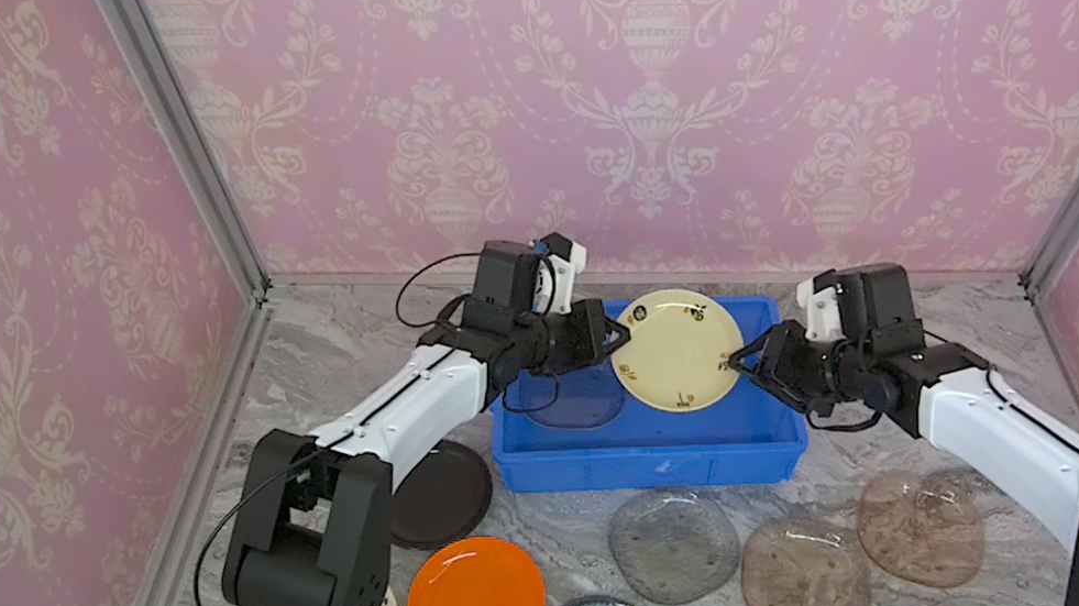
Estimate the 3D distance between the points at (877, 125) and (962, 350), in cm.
48.5
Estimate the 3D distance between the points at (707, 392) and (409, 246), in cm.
56.2
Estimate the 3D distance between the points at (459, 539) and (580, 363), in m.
0.28
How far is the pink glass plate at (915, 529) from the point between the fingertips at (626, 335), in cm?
41.7
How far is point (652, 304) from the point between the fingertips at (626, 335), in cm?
4.9
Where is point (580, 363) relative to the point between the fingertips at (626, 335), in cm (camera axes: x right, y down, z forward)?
-5.1, 3.1, -9.0
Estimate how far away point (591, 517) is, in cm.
98.9
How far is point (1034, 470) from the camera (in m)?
0.56
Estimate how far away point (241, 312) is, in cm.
127.3
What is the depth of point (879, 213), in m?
1.18
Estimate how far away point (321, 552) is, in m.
0.53
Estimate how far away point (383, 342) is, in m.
1.16
